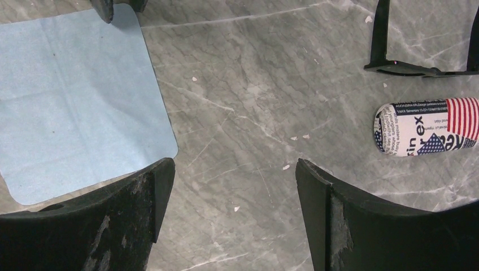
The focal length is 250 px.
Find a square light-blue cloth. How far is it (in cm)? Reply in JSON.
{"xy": [85, 126], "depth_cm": 20.6}
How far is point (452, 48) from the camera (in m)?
0.31
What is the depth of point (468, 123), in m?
0.28
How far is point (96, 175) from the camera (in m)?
0.21
